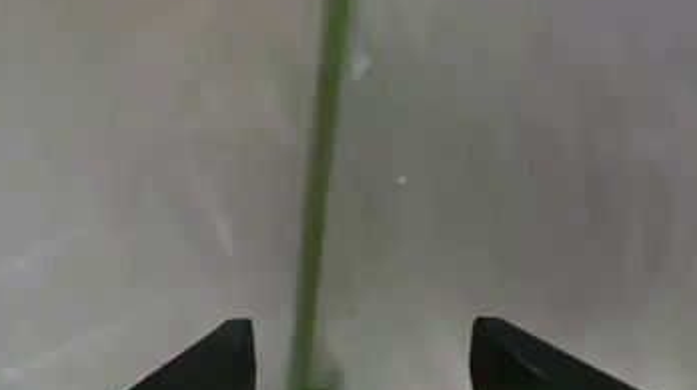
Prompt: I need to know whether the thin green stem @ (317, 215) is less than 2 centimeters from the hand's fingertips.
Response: no

